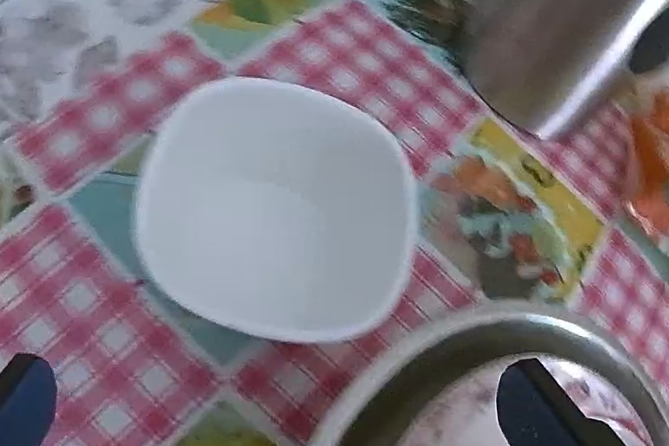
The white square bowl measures 11.4cm across.
